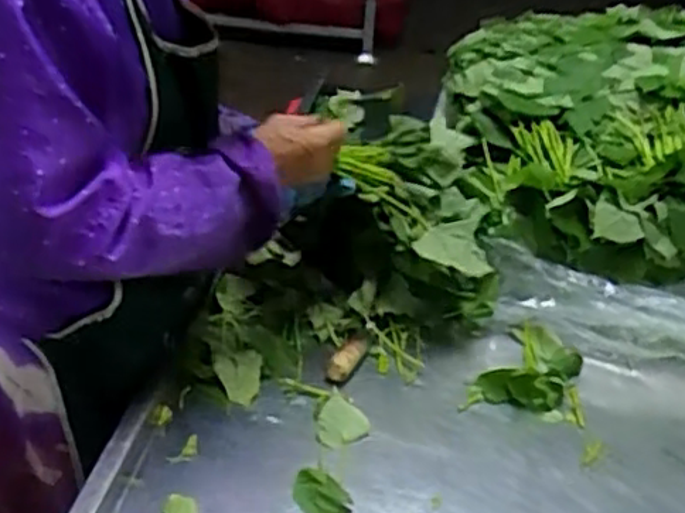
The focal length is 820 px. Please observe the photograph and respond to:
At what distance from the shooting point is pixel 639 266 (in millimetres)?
1001

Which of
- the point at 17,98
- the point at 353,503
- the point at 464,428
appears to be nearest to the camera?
the point at 17,98

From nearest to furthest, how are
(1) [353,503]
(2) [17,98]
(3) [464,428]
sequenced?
(2) [17,98]
(1) [353,503]
(3) [464,428]

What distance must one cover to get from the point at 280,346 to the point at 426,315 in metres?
0.190

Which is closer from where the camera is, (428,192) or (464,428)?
(464,428)

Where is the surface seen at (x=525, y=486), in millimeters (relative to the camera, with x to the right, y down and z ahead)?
(179, 226, 804)

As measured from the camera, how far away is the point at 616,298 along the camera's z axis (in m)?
0.987

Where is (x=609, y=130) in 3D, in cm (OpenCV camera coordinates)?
(36.0, -17.0, 111.4)

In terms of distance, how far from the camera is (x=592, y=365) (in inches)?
39.35

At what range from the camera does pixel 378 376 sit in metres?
0.938

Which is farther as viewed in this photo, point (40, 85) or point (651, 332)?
point (651, 332)

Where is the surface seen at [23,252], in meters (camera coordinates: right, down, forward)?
(-0.279, -0.004, 0.717)

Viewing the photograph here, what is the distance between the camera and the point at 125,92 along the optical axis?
2.587 ft

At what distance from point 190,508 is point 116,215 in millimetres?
271

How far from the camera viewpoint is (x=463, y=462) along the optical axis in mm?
825

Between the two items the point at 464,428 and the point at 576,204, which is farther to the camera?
the point at 576,204

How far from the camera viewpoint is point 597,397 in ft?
3.300

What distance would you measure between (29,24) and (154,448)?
0.416 meters

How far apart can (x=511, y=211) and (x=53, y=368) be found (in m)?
0.562

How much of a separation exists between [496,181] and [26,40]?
0.630 m

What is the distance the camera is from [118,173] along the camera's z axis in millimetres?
716

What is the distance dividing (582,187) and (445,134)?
183 millimetres

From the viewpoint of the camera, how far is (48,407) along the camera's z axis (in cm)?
88.5
